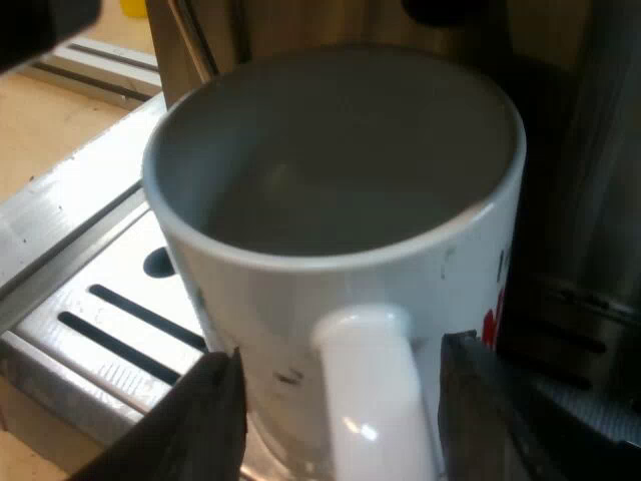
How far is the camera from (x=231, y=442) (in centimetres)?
11.4

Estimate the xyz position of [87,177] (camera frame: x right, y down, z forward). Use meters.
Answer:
(-0.120, -0.036, 0.305)

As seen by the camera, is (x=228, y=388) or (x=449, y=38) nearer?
(x=228, y=388)

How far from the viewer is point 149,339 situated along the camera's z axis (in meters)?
0.22

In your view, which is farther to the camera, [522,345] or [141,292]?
[141,292]

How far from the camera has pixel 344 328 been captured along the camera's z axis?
0.12 metres

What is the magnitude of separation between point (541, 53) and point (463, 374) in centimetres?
9.9

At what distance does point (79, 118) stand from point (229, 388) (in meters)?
0.40

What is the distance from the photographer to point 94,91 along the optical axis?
0.47 m

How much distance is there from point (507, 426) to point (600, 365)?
0.418 ft

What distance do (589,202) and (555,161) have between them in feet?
0.06

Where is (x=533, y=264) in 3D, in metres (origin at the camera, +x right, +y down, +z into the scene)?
(0.073, 0.005, 0.219)

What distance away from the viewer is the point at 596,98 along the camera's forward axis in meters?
0.17

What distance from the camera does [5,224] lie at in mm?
286

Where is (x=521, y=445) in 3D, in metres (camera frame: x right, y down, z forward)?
(0.026, 0.026, 0.084)

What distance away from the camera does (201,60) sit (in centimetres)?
23.4

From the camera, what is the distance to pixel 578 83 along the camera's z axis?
16.6cm

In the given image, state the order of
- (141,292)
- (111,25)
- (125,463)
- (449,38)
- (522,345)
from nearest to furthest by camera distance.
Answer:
(125,463) → (449,38) → (522,345) → (141,292) → (111,25)

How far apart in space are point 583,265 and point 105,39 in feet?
1.55

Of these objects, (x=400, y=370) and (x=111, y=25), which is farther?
(x=111, y=25)

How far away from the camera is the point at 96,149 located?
0.32 m

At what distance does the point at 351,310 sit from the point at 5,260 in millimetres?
208

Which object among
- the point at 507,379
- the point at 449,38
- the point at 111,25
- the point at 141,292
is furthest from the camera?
the point at 111,25
